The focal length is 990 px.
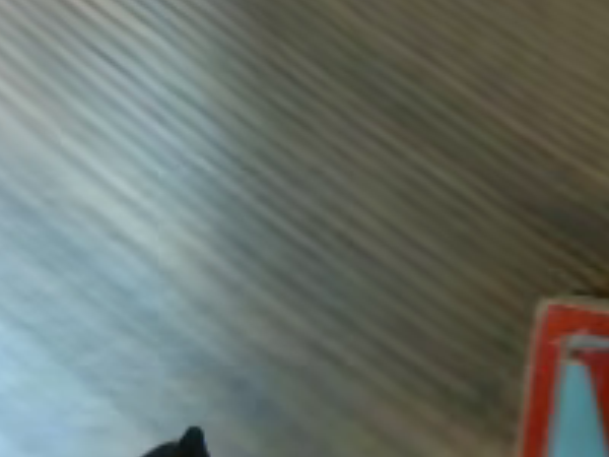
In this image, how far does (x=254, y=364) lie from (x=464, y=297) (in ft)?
0.12

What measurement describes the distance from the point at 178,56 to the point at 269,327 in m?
0.05

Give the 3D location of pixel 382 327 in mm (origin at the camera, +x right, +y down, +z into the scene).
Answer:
(14, 16, 169)

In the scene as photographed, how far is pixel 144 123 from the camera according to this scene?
0.611 feet

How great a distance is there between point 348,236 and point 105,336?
0.05 m

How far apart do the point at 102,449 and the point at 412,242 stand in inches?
2.54

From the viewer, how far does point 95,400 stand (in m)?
0.19

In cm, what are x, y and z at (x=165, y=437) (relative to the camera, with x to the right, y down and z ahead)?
(-2.2, 3.5, 18.1)

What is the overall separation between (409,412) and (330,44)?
0.211ft

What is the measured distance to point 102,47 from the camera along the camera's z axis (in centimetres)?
19.0

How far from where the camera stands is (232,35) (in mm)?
181

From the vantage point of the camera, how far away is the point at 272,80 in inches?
7.02

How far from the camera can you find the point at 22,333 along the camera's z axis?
19.2 cm

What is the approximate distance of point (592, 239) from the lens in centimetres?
15.7

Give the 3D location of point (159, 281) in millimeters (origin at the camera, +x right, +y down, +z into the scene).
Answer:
(-24, 9, 183)

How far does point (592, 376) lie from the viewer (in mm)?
127

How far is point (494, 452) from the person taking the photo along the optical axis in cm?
16.1
